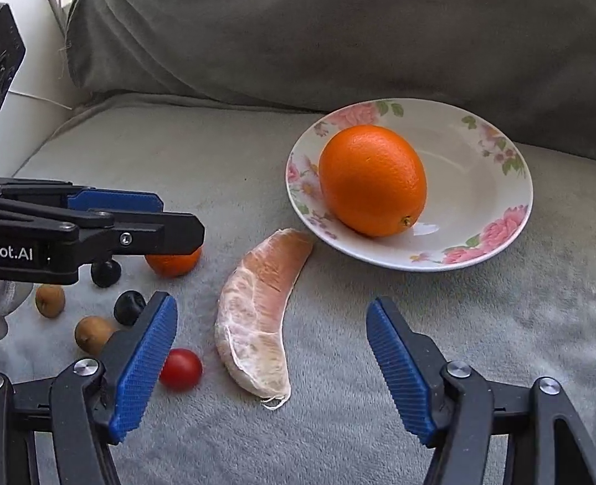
1. please estimate depth for the spot at (x=117, y=413)
(Unit: centimeters)
6.2
2. Checking: how far is the cherry tomato at (x=180, y=369) from my camera right now (centimeters)?
16.1
3. From the viewpoint of this shot, is the spot at (x=175, y=475) under 10 cm away?
No
4. What's the distance from my viewpoint to the spot at (x=541, y=132) (centimeters)?
24.9
